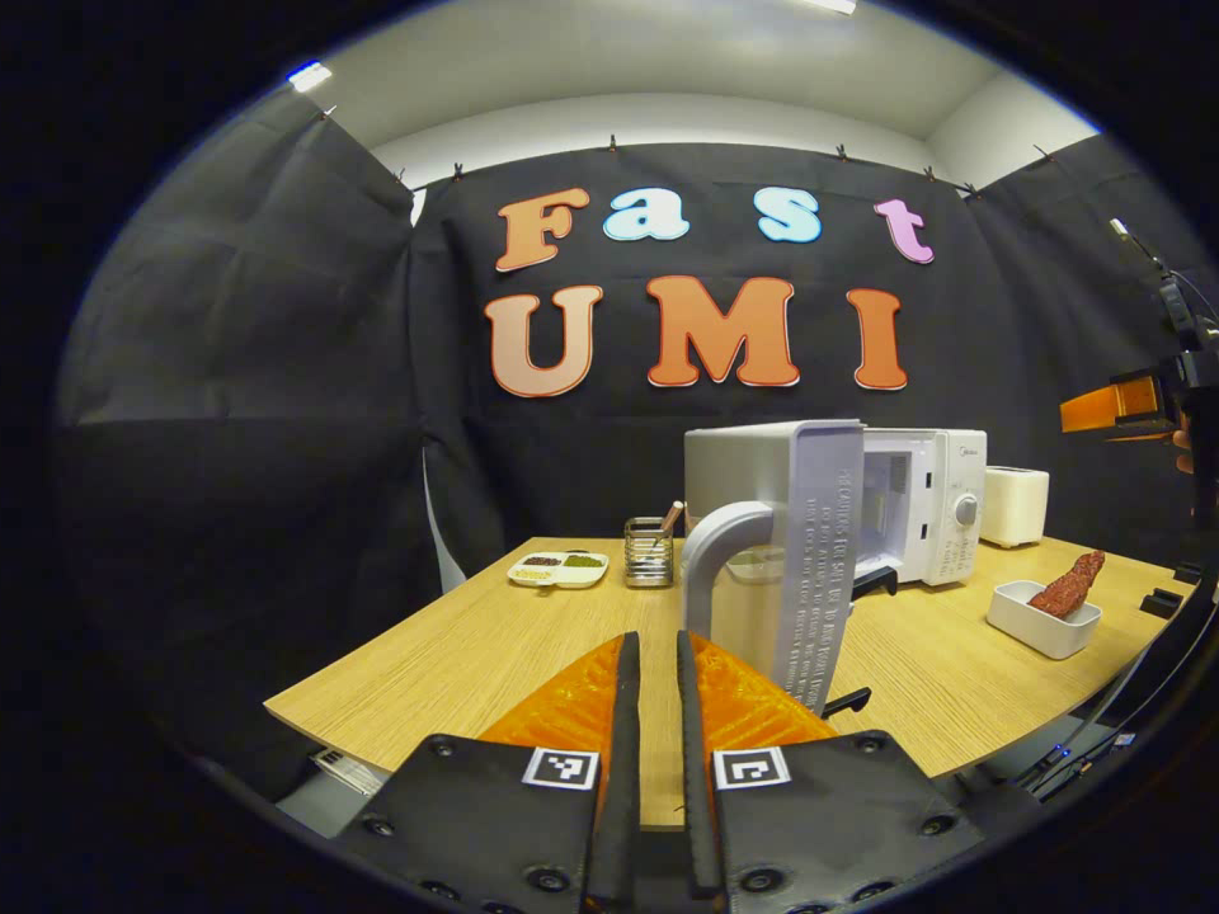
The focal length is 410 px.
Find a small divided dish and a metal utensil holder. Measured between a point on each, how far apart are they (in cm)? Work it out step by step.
Small divided dish: at (552, 573), depth: about 63.2 cm
Metal utensil holder: at (648, 543), depth: about 64.9 cm
Gap across the image: about 16.6 cm
Depth gap = 64.9 - 63.2 = 1.7 cm
Straight-line distance = sqrt(gap across the image^2 + depth gap^2) = sqrt(16.6^2 + 1.7^2) = 16.7 cm
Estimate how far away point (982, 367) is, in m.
0.890
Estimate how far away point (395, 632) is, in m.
0.384
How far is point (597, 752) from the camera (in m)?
0.070
